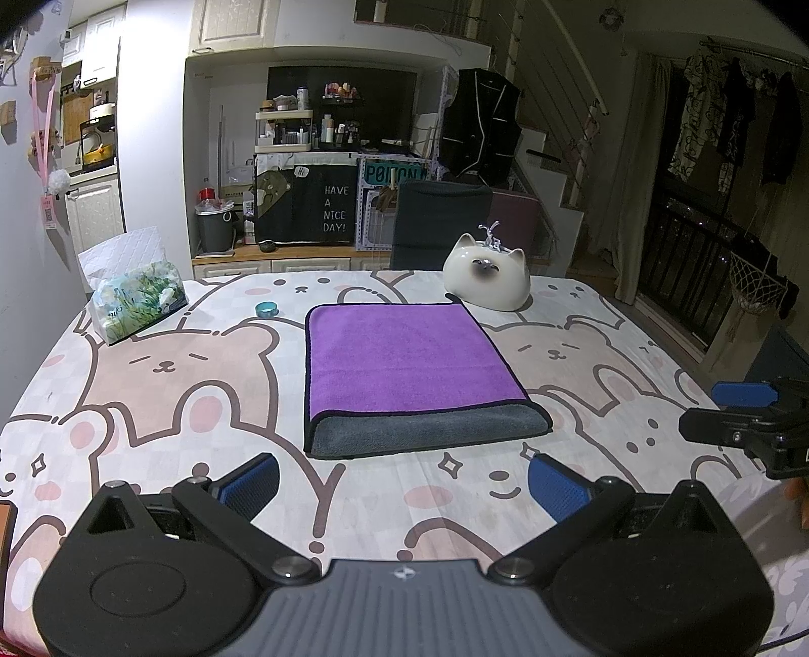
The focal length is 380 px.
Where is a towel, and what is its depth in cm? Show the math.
Location: (405, 364)
Edge pixels: (305, 384), (512, 370)
Size in pixels = √((512 - 305)² + (384 - 370)²) = 207 px
True size ≈ 29.9 cm
Distance = focal length × true size / size in pixels = 380 × 29.9 / 207 = 54.9 cm
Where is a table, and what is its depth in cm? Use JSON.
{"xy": [152, 394], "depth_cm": 42.6}
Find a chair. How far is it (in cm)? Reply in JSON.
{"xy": [440, 222], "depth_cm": 137.0}
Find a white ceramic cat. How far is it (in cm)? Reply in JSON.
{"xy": [488, 275], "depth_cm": 67.8}
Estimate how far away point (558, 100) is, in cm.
183.8
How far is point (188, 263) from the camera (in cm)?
199.6
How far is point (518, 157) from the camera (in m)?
2.018
